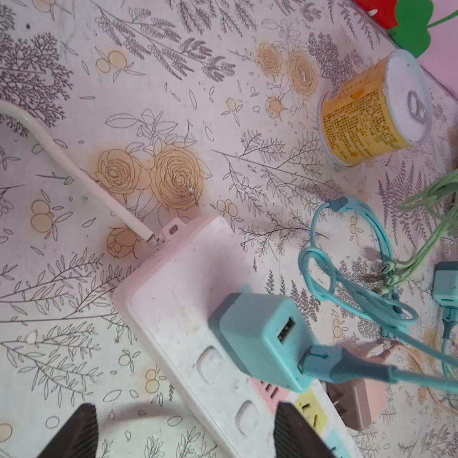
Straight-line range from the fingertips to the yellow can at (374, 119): 260mm.
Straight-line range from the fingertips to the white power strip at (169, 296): 73mm.
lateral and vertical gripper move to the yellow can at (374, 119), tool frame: Right 155mm, up 62mm.
